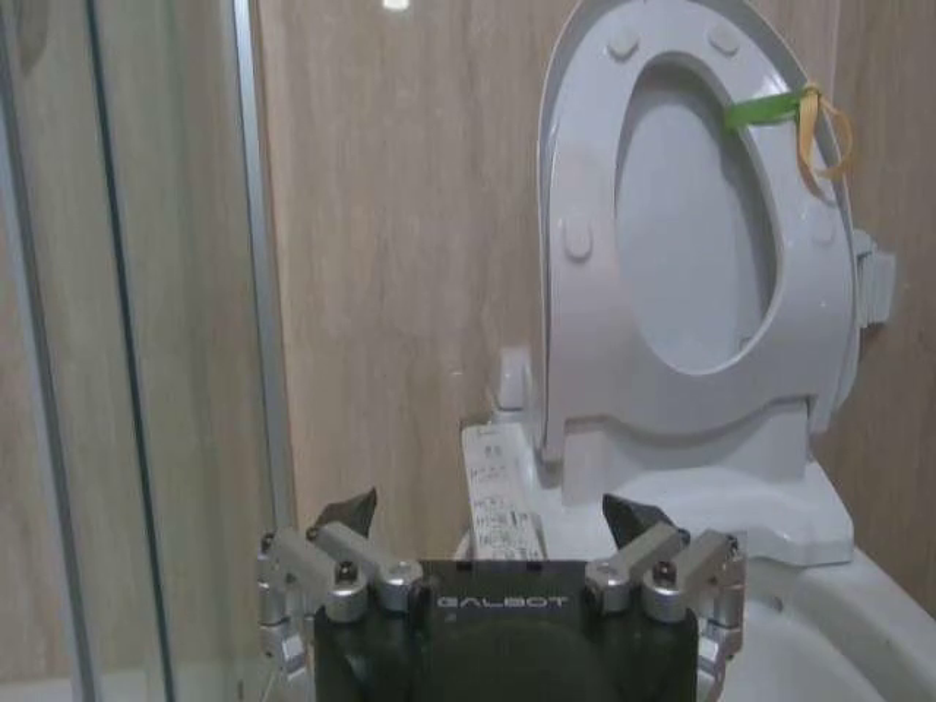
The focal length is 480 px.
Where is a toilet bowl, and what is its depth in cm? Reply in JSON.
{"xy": [704, 315], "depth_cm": 63.7}
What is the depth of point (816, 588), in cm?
55.9
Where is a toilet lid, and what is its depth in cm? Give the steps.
Position in the image: (699, 271)
Endpoints: (541, 229), (850, 227)
Span in pixels = √((850 − 541)² + (229 − 227)²) = 309 px
Physical span ≈ 38.0 cm
Depth = focal length × physical span / span in pixels = 480 × 38.0 / 309 = 59.0 cm
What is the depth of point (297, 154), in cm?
85.0
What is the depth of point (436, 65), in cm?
85.2
